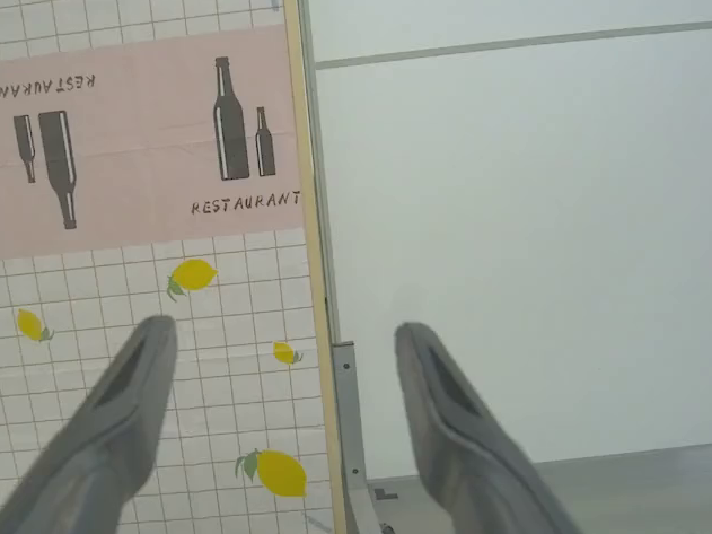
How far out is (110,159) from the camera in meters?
0.84

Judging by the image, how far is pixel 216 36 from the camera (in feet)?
2.76

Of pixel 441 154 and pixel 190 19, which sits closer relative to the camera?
pixel 190 19

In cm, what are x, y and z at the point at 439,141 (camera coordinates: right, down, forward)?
(15.3, -23.4, 109.0)

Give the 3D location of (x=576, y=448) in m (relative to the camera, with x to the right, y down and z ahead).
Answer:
(0.440, 0.369, 1.192)

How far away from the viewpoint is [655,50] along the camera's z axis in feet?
3.66

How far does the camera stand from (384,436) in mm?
1140

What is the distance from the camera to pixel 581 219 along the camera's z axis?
113.7cm

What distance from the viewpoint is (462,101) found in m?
1.09

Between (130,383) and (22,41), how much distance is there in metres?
0.94

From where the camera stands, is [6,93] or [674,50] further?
[674,50]

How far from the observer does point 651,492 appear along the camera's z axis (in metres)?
1.21

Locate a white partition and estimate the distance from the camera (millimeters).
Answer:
(616,163), 1132 millimeters

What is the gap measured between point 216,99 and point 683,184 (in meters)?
0.89

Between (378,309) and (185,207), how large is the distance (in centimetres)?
43.6

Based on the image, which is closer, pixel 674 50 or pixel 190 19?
pixel 190 19

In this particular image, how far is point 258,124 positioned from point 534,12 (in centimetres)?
57.2

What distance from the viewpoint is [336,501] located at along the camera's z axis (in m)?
0.95
